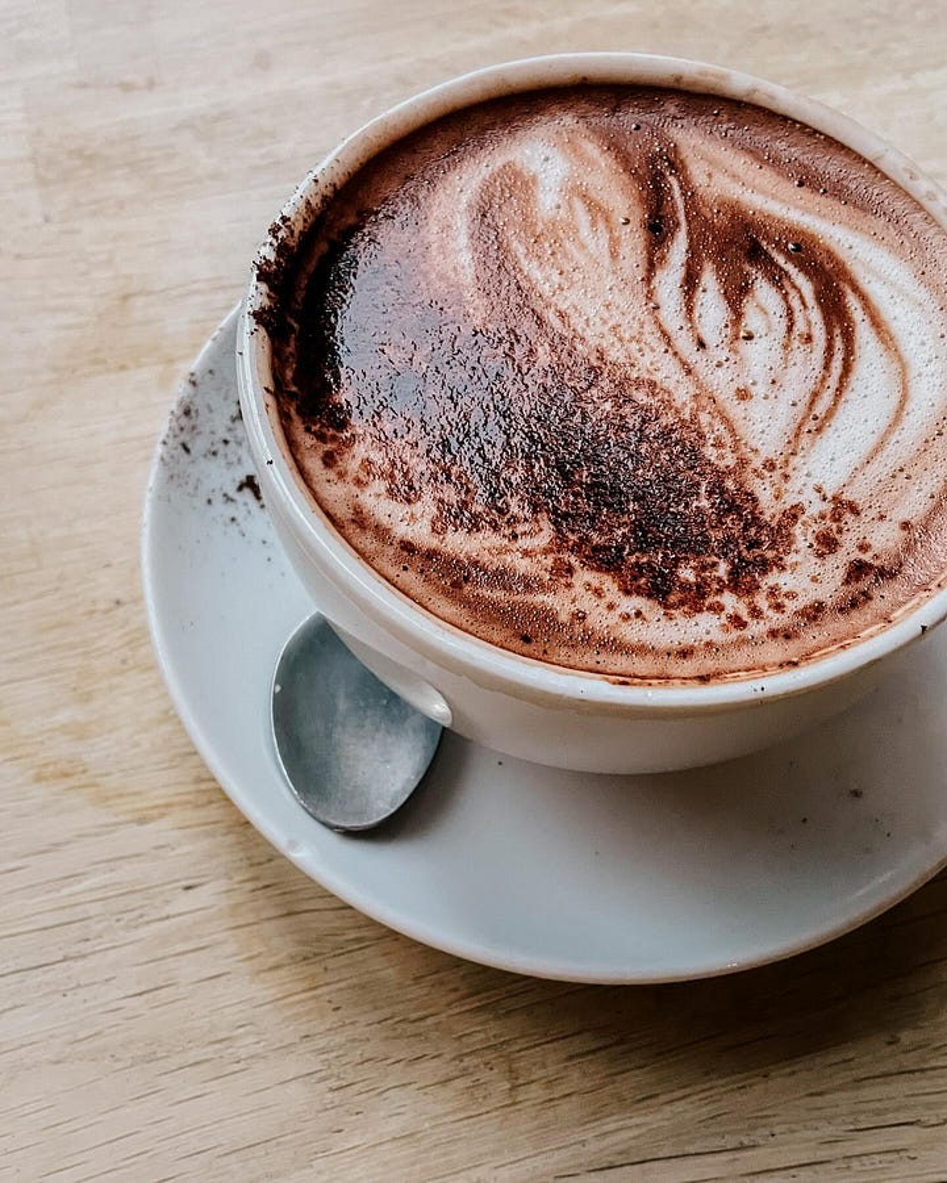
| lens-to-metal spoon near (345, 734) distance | 13.2 inches |
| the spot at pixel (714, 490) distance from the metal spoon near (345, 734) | 3.1 inches |
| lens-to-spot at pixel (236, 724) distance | 13.1 inches |
